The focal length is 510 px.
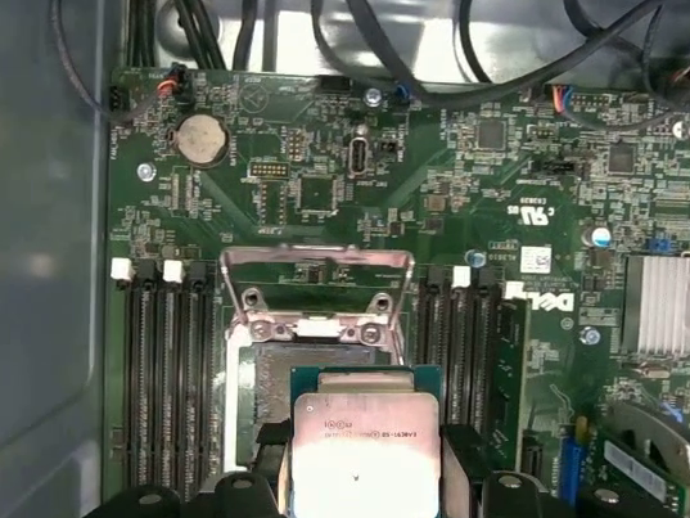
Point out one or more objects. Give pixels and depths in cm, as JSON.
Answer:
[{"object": "green board", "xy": [442, 190], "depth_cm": 21.9}, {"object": "cpu", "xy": [359, 474], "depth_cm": 14.5}]

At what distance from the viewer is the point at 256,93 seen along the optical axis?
215mm

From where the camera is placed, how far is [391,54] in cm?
17.2

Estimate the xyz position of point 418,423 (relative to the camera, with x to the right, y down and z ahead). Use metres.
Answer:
(0.021, 0.047, 0.147)

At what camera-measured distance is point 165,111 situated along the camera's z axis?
0.699 feet

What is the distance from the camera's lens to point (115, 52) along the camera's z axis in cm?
21.4

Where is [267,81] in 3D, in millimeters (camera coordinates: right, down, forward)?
(-33, -76, 215)

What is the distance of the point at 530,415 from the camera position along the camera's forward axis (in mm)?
229

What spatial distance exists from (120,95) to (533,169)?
17.7 cm

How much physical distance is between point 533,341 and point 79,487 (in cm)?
20.5

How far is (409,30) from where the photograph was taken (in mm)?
229

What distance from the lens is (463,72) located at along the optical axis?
23.0cm

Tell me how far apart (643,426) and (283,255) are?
150mm

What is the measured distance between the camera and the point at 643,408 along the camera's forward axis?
7.56 inches

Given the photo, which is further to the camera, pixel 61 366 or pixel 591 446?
pixel 591 446

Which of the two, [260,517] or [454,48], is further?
[454,48]

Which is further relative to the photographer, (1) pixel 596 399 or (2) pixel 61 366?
(1) pixel 596 399

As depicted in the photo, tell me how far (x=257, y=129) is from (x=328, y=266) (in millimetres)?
66
